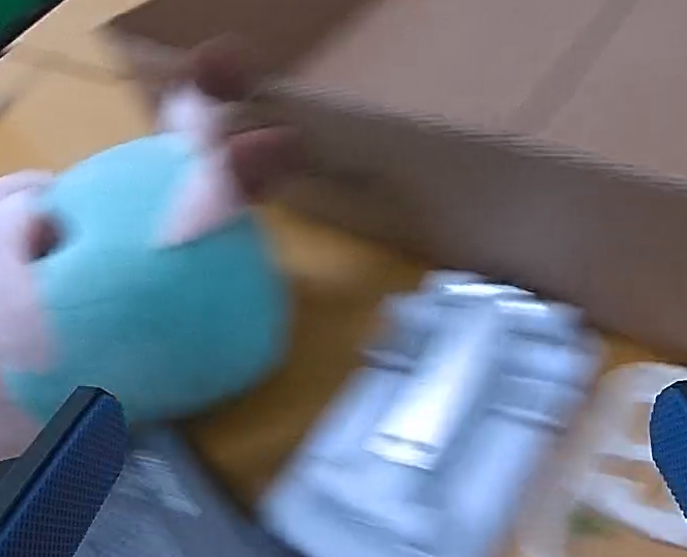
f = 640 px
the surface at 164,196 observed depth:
7.5 inches
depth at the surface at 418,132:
7.0 inches
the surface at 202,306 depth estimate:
7.7 inches
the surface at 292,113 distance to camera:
8.4 inches
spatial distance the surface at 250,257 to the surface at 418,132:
2.6 inches
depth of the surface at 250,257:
8.0 inches
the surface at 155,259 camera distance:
7.3 inches
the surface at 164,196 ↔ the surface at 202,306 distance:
1.4 inches
